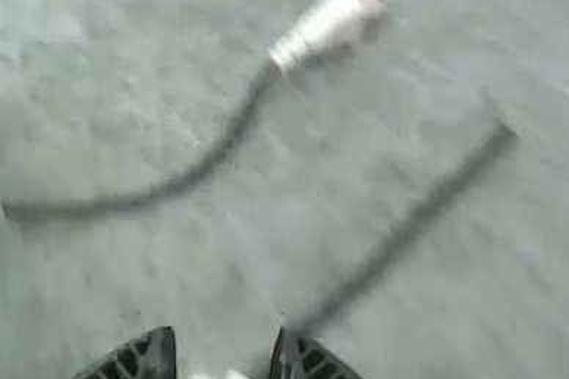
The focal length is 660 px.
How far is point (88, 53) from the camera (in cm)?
28.6
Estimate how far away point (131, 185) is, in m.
0.259
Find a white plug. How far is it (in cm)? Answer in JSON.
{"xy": [333, 24], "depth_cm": 27.0}
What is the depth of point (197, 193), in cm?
25.6
